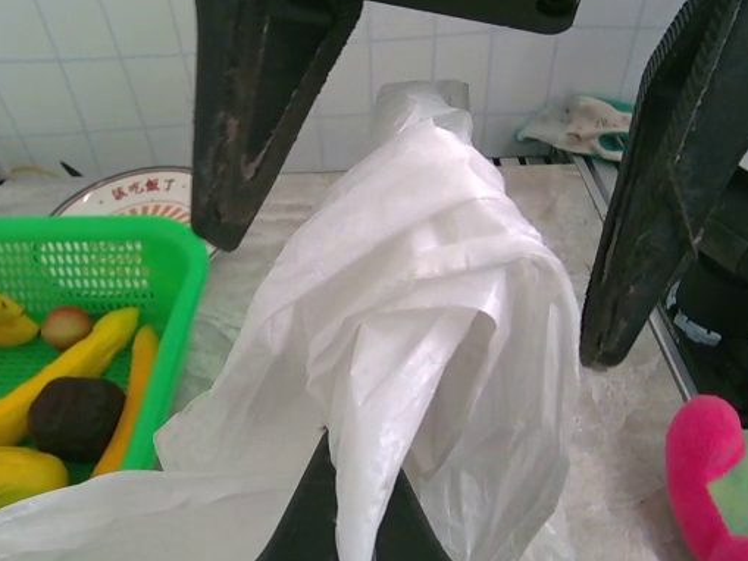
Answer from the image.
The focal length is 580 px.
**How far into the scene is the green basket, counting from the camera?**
0.470 metres

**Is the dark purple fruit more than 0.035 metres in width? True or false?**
true

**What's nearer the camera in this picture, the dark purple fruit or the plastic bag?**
the plastic bag

